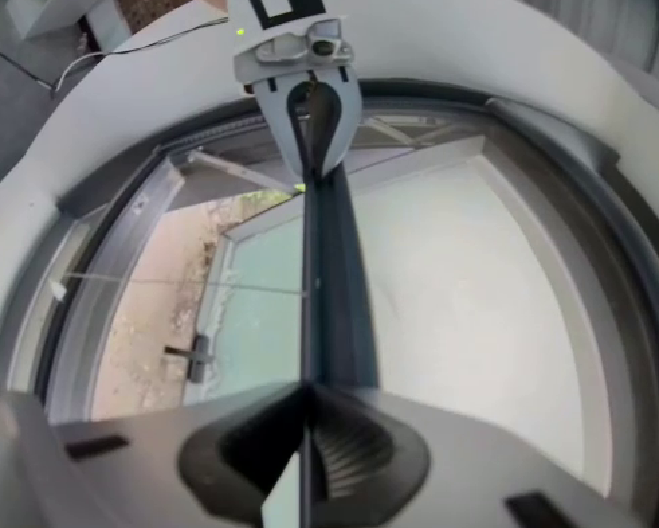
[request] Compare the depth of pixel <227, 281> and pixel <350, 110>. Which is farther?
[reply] pixel <227, 281>
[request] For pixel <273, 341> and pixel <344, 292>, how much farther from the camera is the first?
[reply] 24.4 centimeters
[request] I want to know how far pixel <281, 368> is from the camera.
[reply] 33.3 centimeters
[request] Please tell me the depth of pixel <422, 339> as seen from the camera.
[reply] 28.1 centimeters
